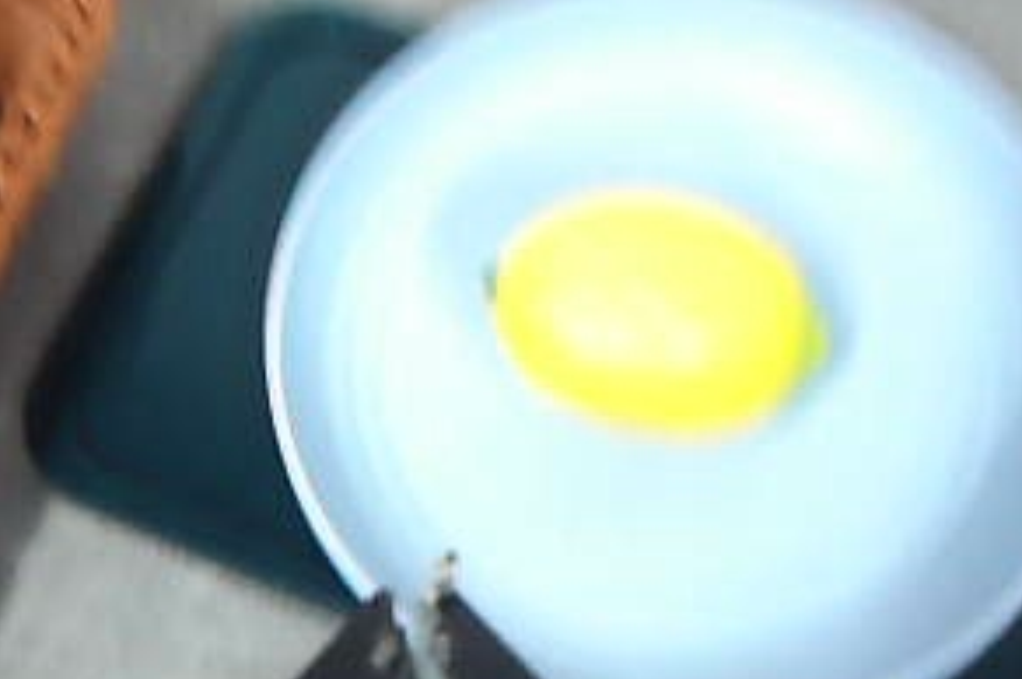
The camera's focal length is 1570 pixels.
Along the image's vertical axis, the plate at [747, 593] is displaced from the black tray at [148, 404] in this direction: down.
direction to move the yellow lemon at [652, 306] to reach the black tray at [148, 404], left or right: left
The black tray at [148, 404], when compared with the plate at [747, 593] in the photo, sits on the left.
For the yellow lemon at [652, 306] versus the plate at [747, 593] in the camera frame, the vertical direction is up.
